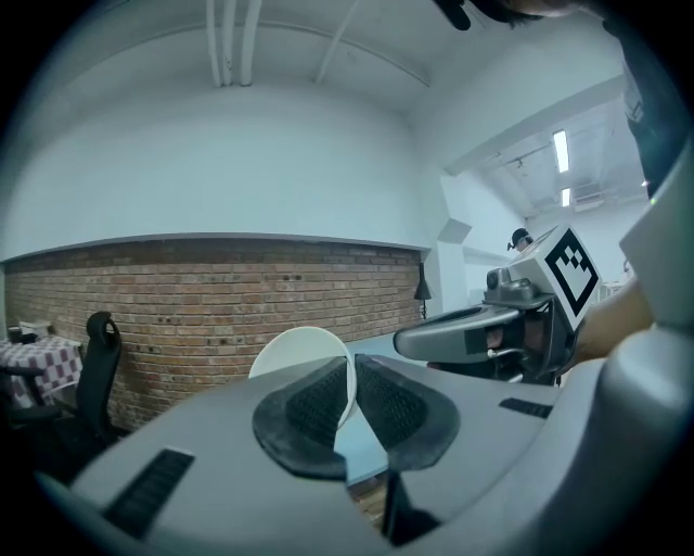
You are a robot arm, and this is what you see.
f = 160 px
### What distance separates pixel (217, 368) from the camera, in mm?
~717 millimetres.

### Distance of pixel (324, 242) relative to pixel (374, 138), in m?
~1.066 metres.

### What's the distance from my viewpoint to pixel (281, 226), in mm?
~829 millimetres.

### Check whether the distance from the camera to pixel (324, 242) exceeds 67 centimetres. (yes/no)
Yes.

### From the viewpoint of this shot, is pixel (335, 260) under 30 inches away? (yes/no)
No.

